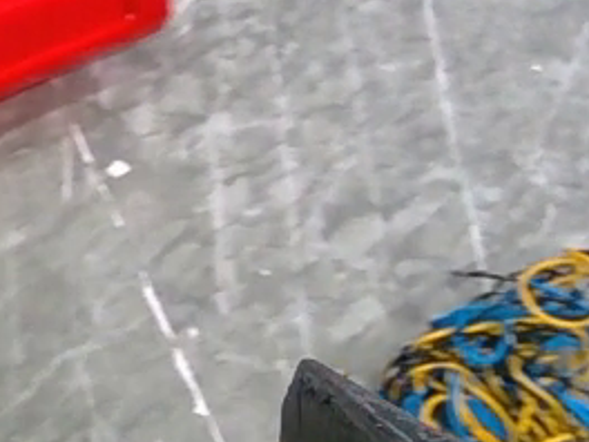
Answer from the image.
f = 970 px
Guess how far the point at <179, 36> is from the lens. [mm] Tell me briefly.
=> The camera sees the point at <179, 36> at a depth of 362 mm.
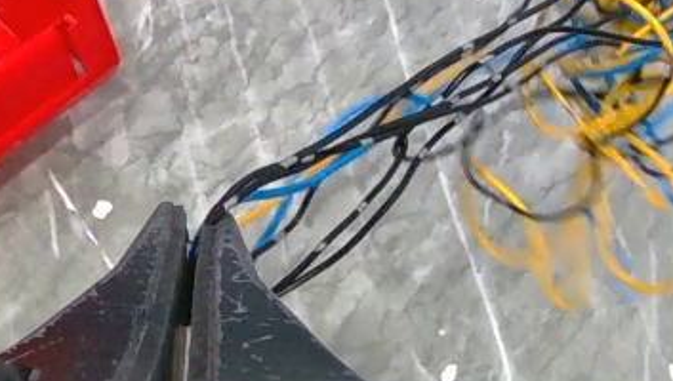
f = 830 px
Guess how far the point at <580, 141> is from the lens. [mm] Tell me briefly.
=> The camera sees the point at <580, 141> at a depth of 382 mm.
